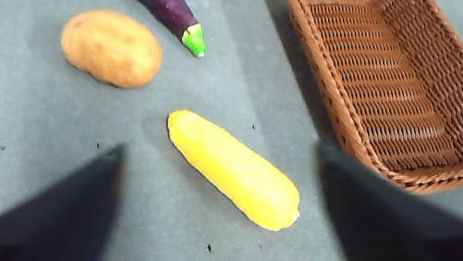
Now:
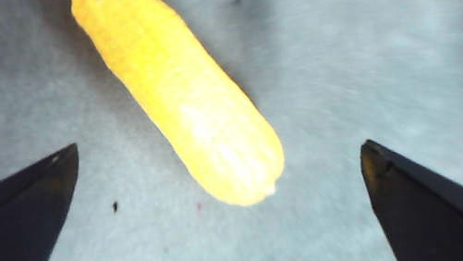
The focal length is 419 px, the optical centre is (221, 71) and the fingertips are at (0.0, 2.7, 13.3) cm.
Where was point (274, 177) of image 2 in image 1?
[296, 205]
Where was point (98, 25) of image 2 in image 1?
[185, 137]
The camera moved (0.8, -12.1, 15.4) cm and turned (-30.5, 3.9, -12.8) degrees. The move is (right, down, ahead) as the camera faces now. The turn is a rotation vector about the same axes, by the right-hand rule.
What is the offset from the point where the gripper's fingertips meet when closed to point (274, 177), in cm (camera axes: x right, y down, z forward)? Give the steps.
Same point in image 1: (296, 205)
Lens distortion: small
With the camera's turn undone = (296, 205) rotated by (30.5, -3.9, 12.8) degrees = (259, -13)
Disparity in y = -13 − 177 = -190 px
Pixels from centre = -13 − 71 = -84 px
Depth = (focal length × move down − pixels from centre × move ahead) / disparity = (419 × (-12.1) − (-84) × 15.4) / (-190) = (-5069.9 − (-1293.6)) / (-190) = -3776.3 / (-190) = 19.9 cm
Right of the camera = (x − centre x) × depth / focal length = (274 − 221) × 19.9 / 419 = 2.5 cm
Down from the camera = (y − centre y) × depth / focal length = (177 − 71) × 19.9 / 419 = 5.0 cm
From the fingertips = (right, down, depth) − fingertips = (2.5, 5.0, 19.9) − (0.0, 2.7, 13.3) = (2.5, 2.3, 6.6) cm
If I closed now, would that point be between the fingertips? no
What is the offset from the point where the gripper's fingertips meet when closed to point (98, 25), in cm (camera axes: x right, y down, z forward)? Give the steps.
Same point in image 1: (185, 137)
Lens distortion: small
With the camera's turn undone = (185, 137) rotated by (30.5, -3.9, 12.8) degrees = (164, -107)
Disparity in y = -107 − 25 = -132 px
Pixels from centre = -107 − 71 = -178 px
Depth = (focal length × move down − pixels from centre × move ahead) / disparity = (419 × (-12.1) − (-178) × 15.4) / (-132) = (-5069.9 − (-2741.2)) / (-132) = -2328.7 / (-132) = 17.6 cm
Right of the camera = (x − centre x) × depth / focal length = (98 − 221) × 17.6 / 419 = -5.2 cm
Down from the camera = (y − centre y) × depth / focal length = (25 − 71) × 17.6 / 419 = -1.9 cm
From the fingertips = (right, down, depth) − fingertips = (-5.2, -1.9, 17.6) − (0.0, 2.7, 13.3) = (-5.2, -4.6, 4.3) cm
If I closed now, would that point be between the fingertips? no
